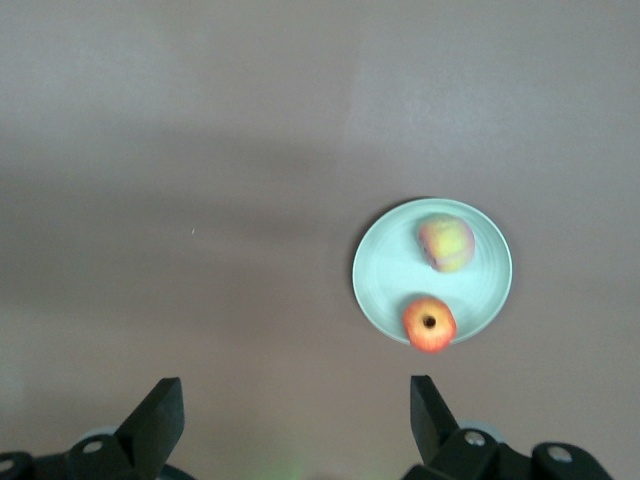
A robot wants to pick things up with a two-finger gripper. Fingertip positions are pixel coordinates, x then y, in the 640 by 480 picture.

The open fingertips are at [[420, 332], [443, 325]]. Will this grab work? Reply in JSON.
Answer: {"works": false, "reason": "too_narrow"}

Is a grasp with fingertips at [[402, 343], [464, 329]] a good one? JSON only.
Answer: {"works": true}

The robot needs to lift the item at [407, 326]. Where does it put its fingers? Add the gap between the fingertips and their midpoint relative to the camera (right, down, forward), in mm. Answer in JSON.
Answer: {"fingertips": [[398, 330], [460, 314]], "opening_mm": 90, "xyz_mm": [153, 116, 554]}

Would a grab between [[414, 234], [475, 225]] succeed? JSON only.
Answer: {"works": true}

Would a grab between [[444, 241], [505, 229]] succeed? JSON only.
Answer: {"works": false, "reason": "finger_hits_object"}

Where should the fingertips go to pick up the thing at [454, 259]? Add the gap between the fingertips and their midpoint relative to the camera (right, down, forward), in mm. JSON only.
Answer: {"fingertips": [[419, 260], [477, 224]], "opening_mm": 89, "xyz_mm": [170, 1, 525]}

